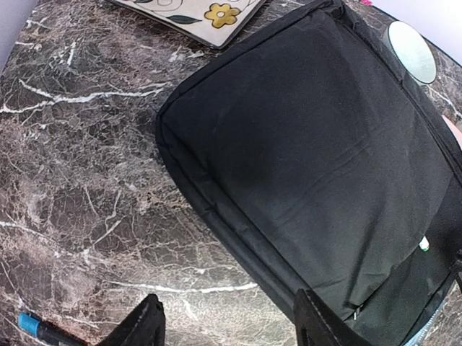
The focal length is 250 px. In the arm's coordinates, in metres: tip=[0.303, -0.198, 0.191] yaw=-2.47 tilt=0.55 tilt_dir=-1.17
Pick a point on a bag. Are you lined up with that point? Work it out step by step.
Bag: pixel (307, 148)
Spot straight below the gripper: (204, 240)
Gap right in the image ≈ 0.085 m
Gap up in the image ≈ 0.087 m
Image right, in the arm's axes = (cos(yaw), sin(yaw)) = (cos(-2.47), sin(-2.47)) = (-0.783, -0.622)
Image up, in the arm's axes = (-sin(yaw), cos(yaw)) = (0.622, -0.783)
Move = gap right × image right + gap up × image up = 0.085 × (-0.783, -0.622) + 0.087 × (0.622, -0.783) = (-0.012, -0.121) m
Goal = tip + move = (0.303, -0.198) + (-0.012, -0.121) = (0.291, -0.319) m
Length of the move = √((-0.012)² + (-0.121)²) = 0.122 m
Lined up (within 0.02 m)? 0.122 ≥ 0.02, so no
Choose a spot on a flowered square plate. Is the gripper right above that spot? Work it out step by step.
Flowered square plate: pixel (212, 21)
Spot straight below the gripper: (204, 240)
Gap right in the image ≈ 0.011 m
Gap up in the image ≈ 0.274 m
Image right, in the arm's axes = (cos(yaw), sin(yaw)) = (cos(-2.47), sin(-2.47)) = (-0.783, -0.622)
Image up, in the arm's axes = (-sin(yaw), cos(yaw)) = (0.622, -0.783)
Move = gap right × image right + gap up × image up = 0.011 × (-0.783, -0.622) + 0.274 × (0.622, -0.783) = (0.162, -0.221) m
Goal = tip + move = (0.303, -0.198) + (0.162, -0.221) = (0.465, -0.419) m
Length of the move = √(0.162² + (-0.221)²) = 0.274 m
Lined up (within 0.02 m)? 0.274 ≥ 0.02, so no
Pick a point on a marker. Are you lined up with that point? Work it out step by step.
Marker: pixel (45, 331)
Spot straight below the gripper: (204, 240)
Gap right in the image ≈ -0.216 m
Gap up in the image ≈ -0.132 m
Image right, in the arm's axes = (cos(yaw), sin(yaw)) = (cos(-2.47), sin(-2.47)) = (-0.783, -0.622)
Image up, in the arm's axes = (-sin(yaw), cos(yaw)) = (0.622, -0.783)
Move = gap right × image right + gap up × image up = -0.216 × (-0.783, -0.622) + (-0.132) × (0.622, -0.783) = (0.087, 0.238) m
Goal = tip + move = (0.303, -0.198) + (0.087, 0.238) = (0.390, 0.040) m
Length of the move = √(0.087² + 0.238²) = 0.253 m
Lined up (within 0.02 m)? 0.253 ≥ 0.02, so no
